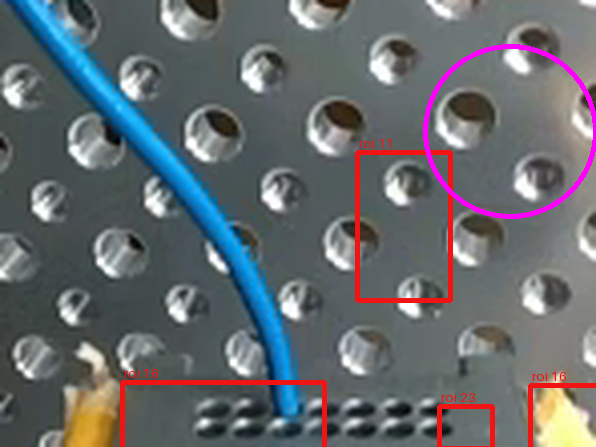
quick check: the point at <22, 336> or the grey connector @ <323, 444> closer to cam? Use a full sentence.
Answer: Of the point at <22, 336> and the grey connector @ <323, 444>, the camera is closer to the grey connector @ <323, 444>.
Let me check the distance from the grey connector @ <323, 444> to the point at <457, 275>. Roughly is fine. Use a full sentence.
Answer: Measured point to point, the grey connector @ <323, 444> and the point at <457, 275> are 8cm apart.
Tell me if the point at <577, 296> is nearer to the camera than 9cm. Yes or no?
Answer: no
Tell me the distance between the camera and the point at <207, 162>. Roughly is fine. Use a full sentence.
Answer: The range from the camera to the point at <207, 162> is 20cm.
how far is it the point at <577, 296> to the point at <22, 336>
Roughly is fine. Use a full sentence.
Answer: The Euclidean distance from the point at <577, 296> to the point at <22, 336> measures 10cm.
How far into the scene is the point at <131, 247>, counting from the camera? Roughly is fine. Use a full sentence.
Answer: Along the camera's viewing axis, the point at <131, 247> is 21cm out.
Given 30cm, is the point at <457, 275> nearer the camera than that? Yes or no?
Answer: yes
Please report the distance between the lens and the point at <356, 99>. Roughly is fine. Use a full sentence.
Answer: In this image, the depth of the point at <356, 99> is roughly 19cm.
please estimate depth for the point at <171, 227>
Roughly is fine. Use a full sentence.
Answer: The distance between the lens and the point at <171, 227> is 20cm.
